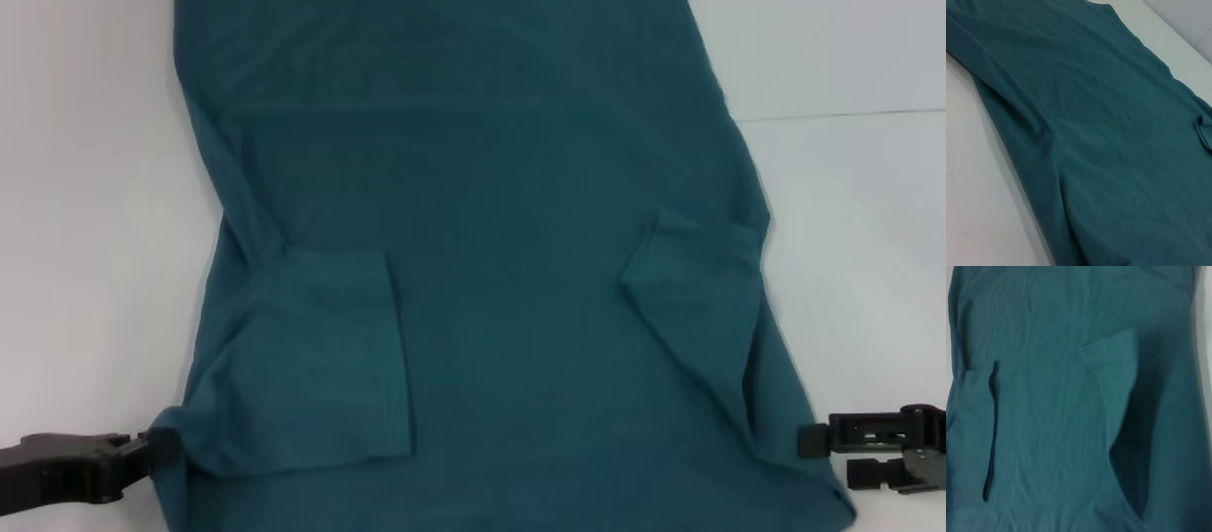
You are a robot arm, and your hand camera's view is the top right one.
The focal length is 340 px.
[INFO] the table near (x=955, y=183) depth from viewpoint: 0.241 m
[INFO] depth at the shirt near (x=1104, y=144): 0.368 m
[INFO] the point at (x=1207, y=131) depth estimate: 0.537 m
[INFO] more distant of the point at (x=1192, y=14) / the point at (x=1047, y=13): the point at (x=1192, y=14)
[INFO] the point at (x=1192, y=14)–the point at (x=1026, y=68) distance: 0.778 m
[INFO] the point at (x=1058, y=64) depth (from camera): 0.458 m
